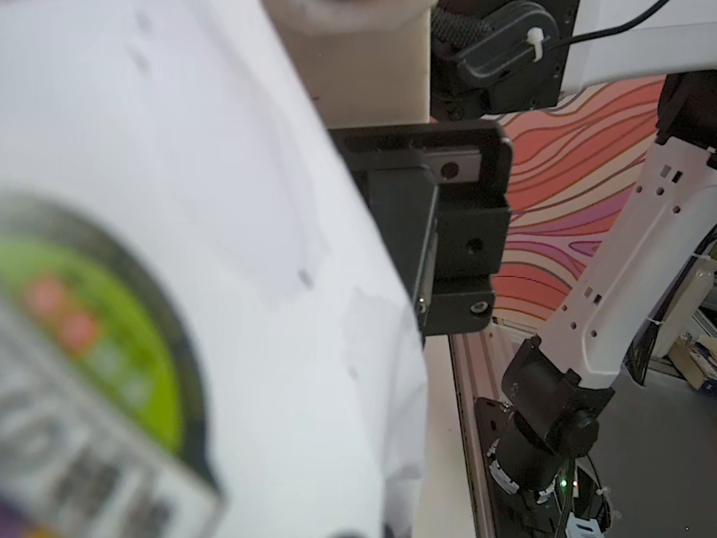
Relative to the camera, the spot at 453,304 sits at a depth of 7.2 in.
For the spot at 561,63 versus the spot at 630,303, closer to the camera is the spot at 561,63.
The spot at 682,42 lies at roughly 11.2 in from the camera.
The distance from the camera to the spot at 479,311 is 7.4 in.
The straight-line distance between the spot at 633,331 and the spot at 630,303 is 1.2 in.
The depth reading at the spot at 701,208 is 14.2 in.
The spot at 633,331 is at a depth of 16.3 in.
